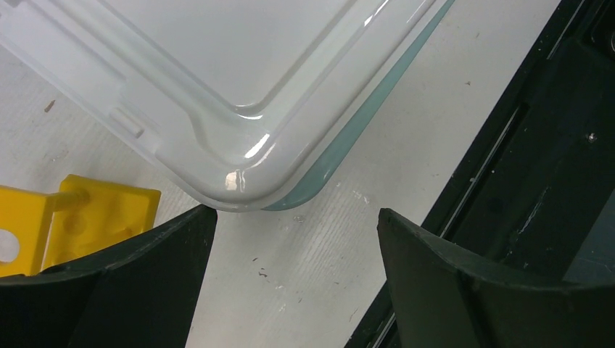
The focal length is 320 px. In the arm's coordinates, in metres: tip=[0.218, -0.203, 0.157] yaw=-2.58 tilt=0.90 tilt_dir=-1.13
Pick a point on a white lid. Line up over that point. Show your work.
White lid: pixel (180, 87)
Where the gripper would land: (280, 196)
Error right in the image ≈ -0.049 m
Error up in the image ≈ 0.055 m
Image right, in the arm's axes = (cos(yaw), sin(yaw)) = (cos(-2.58), sin(-2.58)) = (-0.846, -0.533)
Image up, in the arm's axes = (-sin(yaw), cos(yaw)) = (0.533, -0.846)
Move = error right · image right + error up · image up = -0.049 · (-0.846, -0.533) + 0.055 · (0.533, -0.846) = (0.071, -0.020) m
Goal = tip + move = (0.218, -0.203) + (0.071, -0.020) = (0.289, -0.223) m
Length of the move = √(0.071² + (-0.020)²) = 0.074 m
Lined up before moving (within 0.02 m)? 0.074 ≥ 0.02, so no
